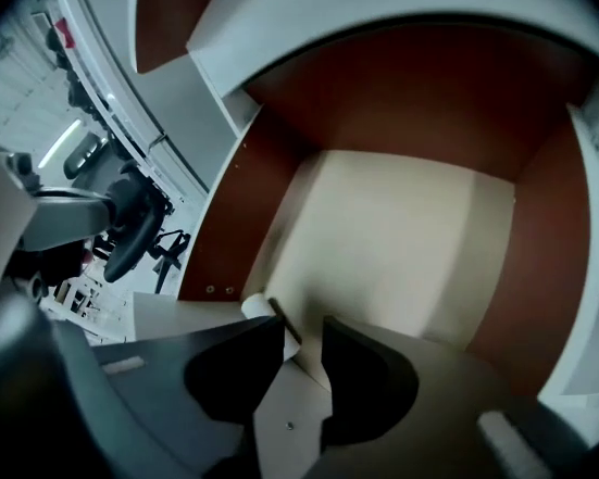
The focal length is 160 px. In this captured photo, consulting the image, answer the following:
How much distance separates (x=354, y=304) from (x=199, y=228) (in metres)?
0.199

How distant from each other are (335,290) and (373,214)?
9.2 cm

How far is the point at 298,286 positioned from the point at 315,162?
18.1cm

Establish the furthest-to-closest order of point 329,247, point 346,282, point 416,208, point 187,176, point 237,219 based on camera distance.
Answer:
point 187,176, point 237,219, point 329,247, point 346,282, point 416,208

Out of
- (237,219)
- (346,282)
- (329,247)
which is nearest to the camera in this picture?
(346,282)

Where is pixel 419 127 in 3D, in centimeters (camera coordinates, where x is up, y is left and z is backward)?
(9.6, -10.2, -10.5)

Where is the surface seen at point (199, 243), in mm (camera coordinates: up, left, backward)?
(-6, 127, -192)

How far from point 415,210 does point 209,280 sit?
0.890 feet

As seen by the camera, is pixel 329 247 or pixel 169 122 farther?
pixel 169 122

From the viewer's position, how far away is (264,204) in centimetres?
24.0

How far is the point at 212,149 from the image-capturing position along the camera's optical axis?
1.513 ft

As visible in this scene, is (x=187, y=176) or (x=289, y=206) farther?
(x=187, y=176)

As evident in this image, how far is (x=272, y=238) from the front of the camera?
0.254 m

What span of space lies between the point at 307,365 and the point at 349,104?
0.281m

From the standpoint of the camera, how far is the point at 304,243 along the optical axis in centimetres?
21.4

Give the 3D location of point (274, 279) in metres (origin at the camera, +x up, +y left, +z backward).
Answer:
(-0.058, 0.036, -0.233)

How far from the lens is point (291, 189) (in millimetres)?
253

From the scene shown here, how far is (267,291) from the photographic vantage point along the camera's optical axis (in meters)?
0.236

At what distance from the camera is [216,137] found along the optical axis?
43.8 cm

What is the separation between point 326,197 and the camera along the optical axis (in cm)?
20.8

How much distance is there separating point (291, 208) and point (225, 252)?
116 mm

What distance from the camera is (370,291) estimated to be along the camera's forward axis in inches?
5.92

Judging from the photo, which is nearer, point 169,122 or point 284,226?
point 284,226
